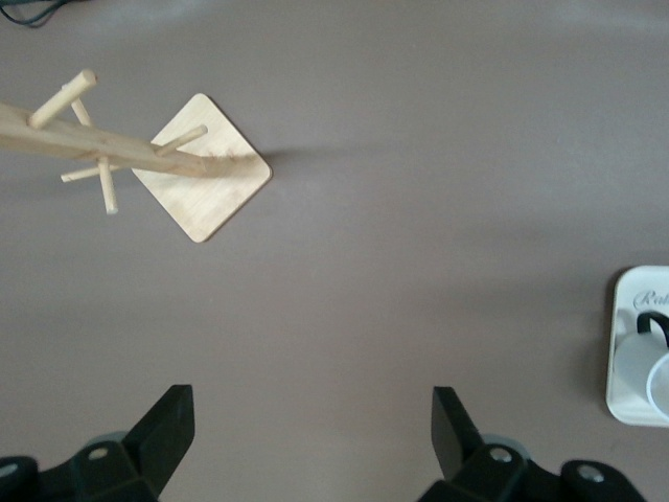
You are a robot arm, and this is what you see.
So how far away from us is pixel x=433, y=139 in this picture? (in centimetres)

About 55.7 centimetres.

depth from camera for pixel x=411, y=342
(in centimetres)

About 59.2 centimetres.

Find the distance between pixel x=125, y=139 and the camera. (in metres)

About 0.409 metres.

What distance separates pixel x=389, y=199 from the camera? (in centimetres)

About 57.3 centimetres.

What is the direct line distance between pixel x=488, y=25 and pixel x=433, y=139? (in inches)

About 6.4 inches.

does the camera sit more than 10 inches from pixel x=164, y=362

Yes.

